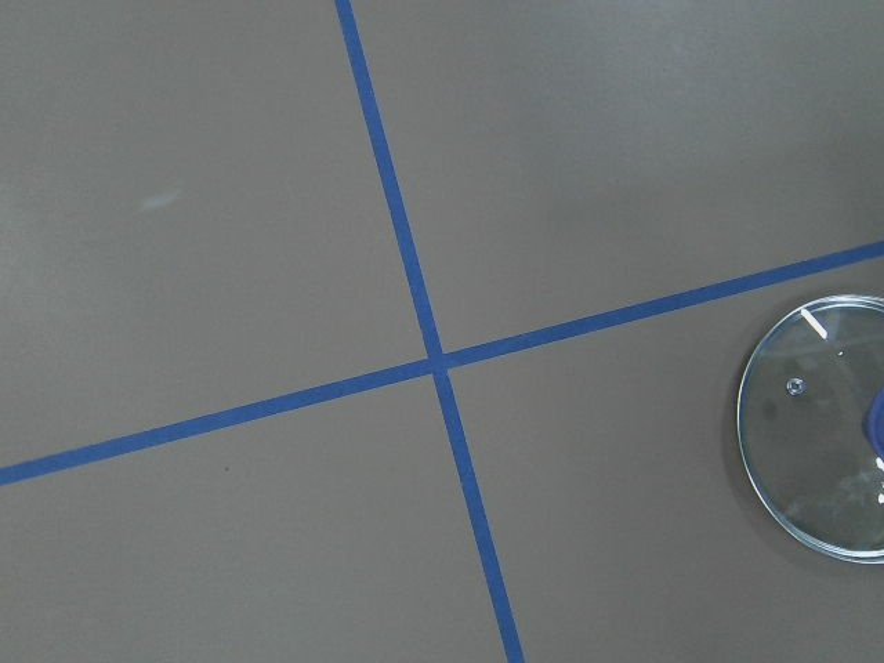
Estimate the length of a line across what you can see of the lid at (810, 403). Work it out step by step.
Actual size ≈ 15.8 cm
Edge pixels: (810, 303), (810, 546)
Size in pixels = 546 - 303 = 243 px
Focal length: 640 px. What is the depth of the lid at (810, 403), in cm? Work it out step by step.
Depth = focal length · actual size / size in pixels = 640 · 15.8 / 243 = 41.6 cm
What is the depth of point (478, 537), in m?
0.394
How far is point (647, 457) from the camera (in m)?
0.409
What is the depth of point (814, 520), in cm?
41.1
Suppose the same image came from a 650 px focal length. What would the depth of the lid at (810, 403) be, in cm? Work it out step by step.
Depth = focal length · actual size / size in pixels = 650 · 15.8 / 243 = 42.3 cm
